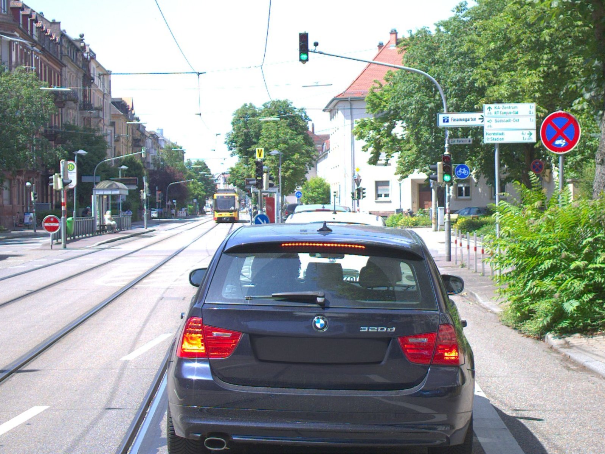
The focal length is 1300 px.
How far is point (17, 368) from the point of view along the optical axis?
12294mm

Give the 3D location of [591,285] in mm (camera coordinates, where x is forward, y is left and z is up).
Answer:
(15755, -3529, -703)

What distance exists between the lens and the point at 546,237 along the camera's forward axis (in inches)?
664

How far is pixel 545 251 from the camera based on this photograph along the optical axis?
17252 mm

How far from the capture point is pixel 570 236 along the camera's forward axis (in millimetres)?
16224

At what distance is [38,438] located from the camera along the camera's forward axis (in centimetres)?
859

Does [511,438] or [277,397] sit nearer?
[277,397]

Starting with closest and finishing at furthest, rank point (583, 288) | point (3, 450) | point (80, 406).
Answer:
point (3, 450) < point (80, 406) < point (583, 288)

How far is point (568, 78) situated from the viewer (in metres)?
44.1

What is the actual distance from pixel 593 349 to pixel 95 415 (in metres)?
7.44

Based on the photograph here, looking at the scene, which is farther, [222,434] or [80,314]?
[80,314]

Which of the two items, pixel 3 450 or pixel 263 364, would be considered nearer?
pixel 263 364

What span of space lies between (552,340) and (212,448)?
9.60 m

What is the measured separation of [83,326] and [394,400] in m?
10.6

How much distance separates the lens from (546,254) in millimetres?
17400

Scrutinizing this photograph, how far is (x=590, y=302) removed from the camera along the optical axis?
52.3 feet

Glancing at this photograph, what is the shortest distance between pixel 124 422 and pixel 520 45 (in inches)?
1548

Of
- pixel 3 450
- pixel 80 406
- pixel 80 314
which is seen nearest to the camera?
pixel 3 450

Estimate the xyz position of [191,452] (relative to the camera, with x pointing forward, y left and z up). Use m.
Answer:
(7.30, 0.62, -1.26)

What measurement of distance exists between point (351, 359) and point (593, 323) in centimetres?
946

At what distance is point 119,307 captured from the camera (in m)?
20.0

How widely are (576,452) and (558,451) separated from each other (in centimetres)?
21

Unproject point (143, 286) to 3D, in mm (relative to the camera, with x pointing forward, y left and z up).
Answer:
(25295, 3105, -1160)
